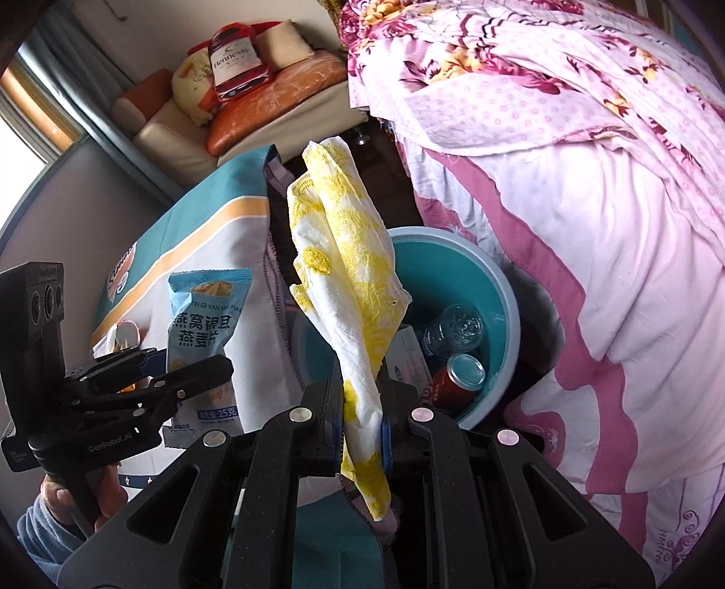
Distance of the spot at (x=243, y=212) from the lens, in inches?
The spot at (x=243, y=212) sits about 14.4 in away.
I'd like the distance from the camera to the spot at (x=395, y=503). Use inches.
Looks like 9.8 in.
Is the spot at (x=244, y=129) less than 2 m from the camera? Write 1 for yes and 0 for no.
1
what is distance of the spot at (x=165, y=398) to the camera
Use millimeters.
I'd estimate 113 mm.
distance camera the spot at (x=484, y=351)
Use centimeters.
Looks like 33.6 cm.
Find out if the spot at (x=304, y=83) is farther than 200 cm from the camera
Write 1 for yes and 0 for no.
0
